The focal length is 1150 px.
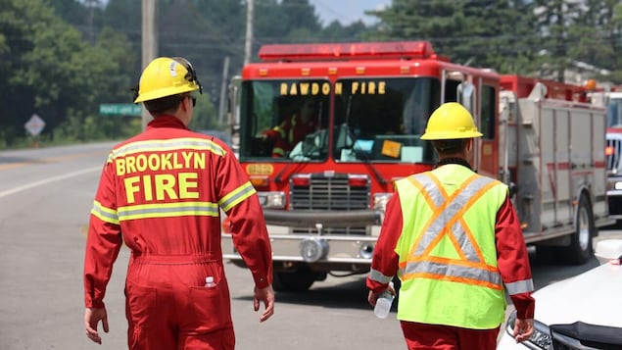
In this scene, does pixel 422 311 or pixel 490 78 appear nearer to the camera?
pixel 422 311

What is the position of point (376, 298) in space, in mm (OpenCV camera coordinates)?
(305, 573, 5363)

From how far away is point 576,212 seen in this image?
1502 centimetres

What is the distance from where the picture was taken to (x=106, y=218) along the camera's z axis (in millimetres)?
4906

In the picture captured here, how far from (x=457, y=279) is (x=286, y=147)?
23.2 ft

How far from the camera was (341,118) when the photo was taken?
11.8m

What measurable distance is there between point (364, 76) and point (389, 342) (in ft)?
10.5

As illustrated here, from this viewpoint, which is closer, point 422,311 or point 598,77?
point 422,311

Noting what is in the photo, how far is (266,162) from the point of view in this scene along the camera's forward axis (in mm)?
11969

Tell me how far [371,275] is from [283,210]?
21.8 ft

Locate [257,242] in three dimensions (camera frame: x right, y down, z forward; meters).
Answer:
(-0.22, 0.28, 4.75)

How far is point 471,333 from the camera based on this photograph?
16.2ft

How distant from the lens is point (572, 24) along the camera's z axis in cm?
6097

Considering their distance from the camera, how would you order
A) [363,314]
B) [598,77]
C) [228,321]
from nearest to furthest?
[228,321] < [363,314] < [598,77]

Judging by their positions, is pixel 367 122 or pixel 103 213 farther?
pixel 367 122

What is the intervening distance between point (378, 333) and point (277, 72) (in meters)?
3.31

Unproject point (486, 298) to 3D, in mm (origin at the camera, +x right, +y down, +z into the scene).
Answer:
(751, 529, 4949)

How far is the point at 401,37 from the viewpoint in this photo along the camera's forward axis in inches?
2393

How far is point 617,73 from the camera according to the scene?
58.3 m

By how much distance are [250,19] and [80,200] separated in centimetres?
1505

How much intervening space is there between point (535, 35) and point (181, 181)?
57321mm

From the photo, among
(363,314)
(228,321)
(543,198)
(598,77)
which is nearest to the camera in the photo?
(228,321)

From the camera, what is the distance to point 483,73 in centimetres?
1246
